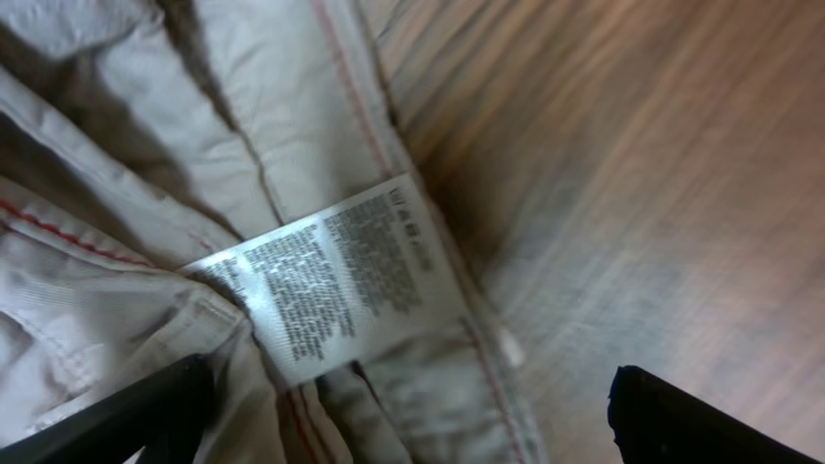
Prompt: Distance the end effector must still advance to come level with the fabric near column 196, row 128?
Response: About 3.7 centimeters.

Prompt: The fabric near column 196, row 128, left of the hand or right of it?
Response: Left.

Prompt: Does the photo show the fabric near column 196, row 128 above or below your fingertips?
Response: Above.

